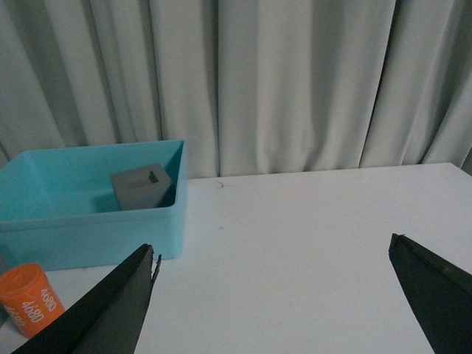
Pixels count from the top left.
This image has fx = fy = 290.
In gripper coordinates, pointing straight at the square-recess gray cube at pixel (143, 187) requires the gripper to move down.
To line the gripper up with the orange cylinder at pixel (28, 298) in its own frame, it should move 9.1 in to the left and 7.7 in down.
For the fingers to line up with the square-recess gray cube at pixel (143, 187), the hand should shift 6.2 in to the left.
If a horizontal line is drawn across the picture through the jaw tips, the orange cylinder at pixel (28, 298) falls below it.
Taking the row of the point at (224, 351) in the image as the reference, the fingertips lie above it.
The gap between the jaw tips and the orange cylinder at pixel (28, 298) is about 13.0 in.
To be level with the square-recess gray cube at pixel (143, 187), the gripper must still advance 12.8 in.
